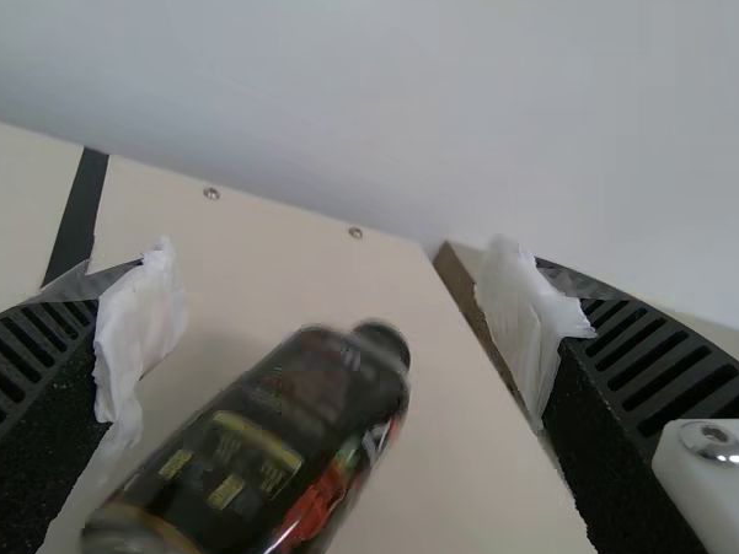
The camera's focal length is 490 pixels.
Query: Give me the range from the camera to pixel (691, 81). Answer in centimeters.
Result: 53 centimeters.
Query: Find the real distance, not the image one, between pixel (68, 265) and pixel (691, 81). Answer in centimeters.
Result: 62 centimeters.
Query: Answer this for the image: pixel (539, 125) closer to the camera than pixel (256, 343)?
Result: No.
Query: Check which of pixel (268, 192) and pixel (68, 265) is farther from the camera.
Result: Pixel (268, 192).
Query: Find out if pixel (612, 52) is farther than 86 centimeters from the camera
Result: No.
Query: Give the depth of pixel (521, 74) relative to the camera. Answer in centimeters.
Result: 48 centimeters.
